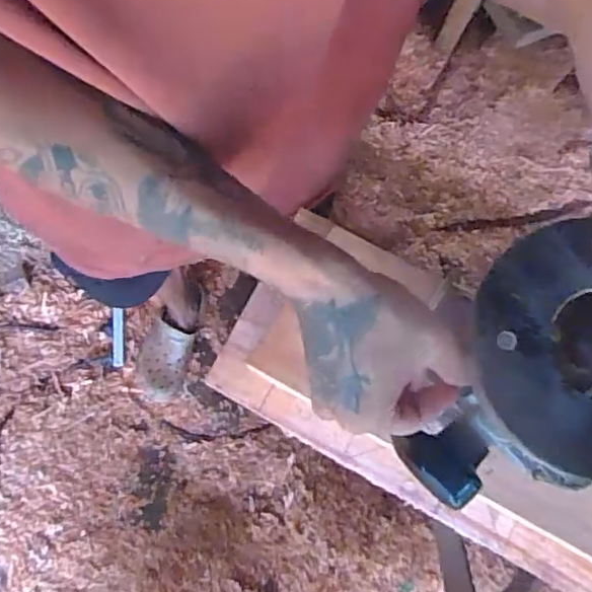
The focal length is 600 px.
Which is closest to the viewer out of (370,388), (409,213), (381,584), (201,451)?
(370,388)

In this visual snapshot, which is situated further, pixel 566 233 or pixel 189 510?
pixel 189 510

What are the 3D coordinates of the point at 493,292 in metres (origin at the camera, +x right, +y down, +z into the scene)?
(0.120, -0.002, 0.376)

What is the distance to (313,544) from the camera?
4.041 ft

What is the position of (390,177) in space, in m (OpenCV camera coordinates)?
(0.240, -0.301, 1.559)

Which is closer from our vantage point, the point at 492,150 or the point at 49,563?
the point at 49,563

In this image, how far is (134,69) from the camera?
0.276m

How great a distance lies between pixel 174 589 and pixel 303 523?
31.0cm

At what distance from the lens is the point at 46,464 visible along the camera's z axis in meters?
1.319

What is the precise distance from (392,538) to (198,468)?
1.468 feet

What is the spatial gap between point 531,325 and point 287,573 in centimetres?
103.9

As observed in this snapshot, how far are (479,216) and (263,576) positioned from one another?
1.000m

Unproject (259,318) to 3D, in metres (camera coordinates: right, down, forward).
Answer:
(-0.040, 0.024, 0.637)

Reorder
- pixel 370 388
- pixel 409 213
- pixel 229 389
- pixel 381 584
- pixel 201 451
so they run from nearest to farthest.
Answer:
pixel 370 388 < pixel 229 389 < pixel 381 584 < pixel 201 451 < pixel 409 213

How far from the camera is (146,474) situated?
1345 millimetres

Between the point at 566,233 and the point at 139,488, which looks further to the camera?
the point at 139,488

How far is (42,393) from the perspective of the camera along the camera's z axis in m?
1.342

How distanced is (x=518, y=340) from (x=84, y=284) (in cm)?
57.6

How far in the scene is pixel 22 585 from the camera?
1264mm

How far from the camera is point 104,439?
134.8 cm

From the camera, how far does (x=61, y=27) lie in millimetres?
236

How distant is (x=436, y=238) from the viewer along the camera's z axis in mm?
1543

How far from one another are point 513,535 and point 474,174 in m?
1.160
